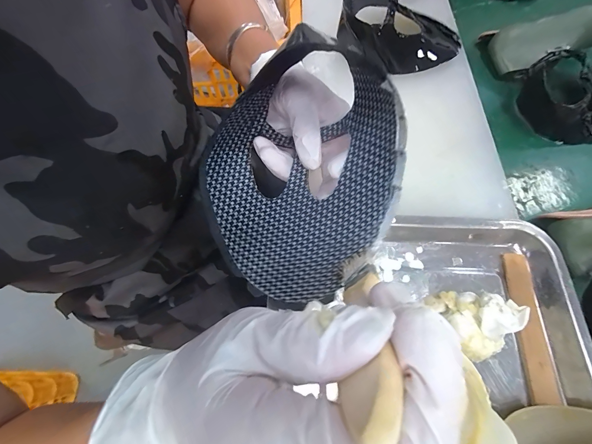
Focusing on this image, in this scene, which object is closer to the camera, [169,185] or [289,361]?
[289,361]

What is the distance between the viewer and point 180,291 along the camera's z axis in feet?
1.203

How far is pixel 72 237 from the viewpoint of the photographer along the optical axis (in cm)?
19.9

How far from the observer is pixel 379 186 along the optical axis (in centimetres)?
18.6

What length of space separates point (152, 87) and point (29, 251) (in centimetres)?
15.1

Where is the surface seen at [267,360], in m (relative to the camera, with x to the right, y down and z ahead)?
(-0.009, 0.044, 0.088)

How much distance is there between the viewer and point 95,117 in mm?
186

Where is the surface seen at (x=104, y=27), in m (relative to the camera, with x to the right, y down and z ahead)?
(-0.129, -0.131, 0.185)

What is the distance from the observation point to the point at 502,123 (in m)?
0.456

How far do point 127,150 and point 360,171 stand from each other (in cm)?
18.0

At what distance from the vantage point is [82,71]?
0.174 meters

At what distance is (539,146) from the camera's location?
1.379ft

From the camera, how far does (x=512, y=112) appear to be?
44.1 centimetres

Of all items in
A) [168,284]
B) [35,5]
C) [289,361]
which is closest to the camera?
[289,361]

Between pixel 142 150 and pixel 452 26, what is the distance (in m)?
0.497

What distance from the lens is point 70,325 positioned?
1.612 feet

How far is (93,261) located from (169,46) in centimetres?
20.1

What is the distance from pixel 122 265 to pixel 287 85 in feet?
0.888

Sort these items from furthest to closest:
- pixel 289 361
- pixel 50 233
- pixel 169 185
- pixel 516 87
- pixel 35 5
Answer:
pixel 516 87 > pixel 169 185 > pixel 50 233 > pixel 35 5 > pixel 289 361

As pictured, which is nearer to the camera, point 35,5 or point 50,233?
point 35,5

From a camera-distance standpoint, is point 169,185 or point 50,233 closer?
point 50,233

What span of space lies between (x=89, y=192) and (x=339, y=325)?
20.7 cm

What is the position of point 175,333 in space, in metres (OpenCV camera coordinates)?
(-0.176, 0.163, 0.405)
